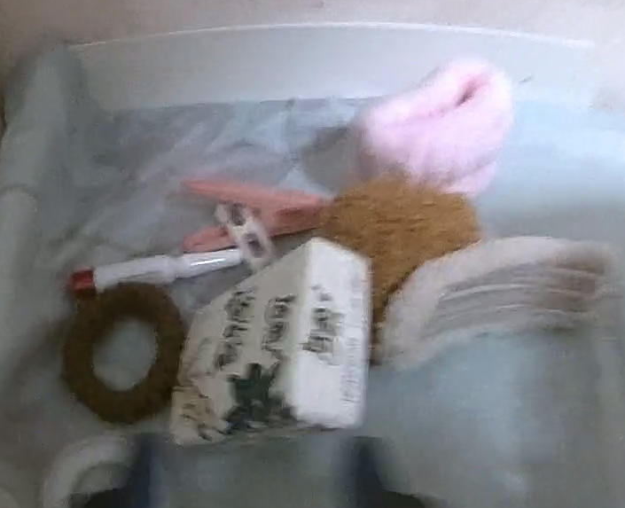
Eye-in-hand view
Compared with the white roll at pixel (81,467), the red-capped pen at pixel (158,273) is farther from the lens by 2 inches.
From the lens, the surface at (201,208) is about 10 inches away.
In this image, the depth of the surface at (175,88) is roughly 11 inches.
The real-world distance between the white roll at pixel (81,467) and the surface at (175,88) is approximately 8 inches.
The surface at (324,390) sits 5 inches from the camera.
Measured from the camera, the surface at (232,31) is 10 inches away.
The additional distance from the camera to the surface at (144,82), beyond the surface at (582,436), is 3 inches.
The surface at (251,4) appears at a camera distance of 10 inches.
